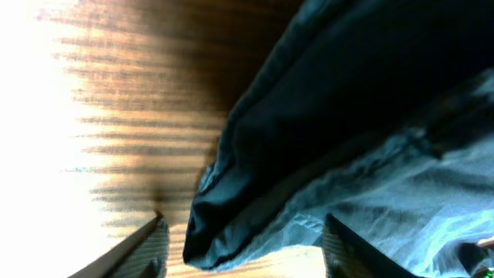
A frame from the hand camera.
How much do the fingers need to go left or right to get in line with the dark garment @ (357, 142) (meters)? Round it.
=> Around 0.04 m to the right.
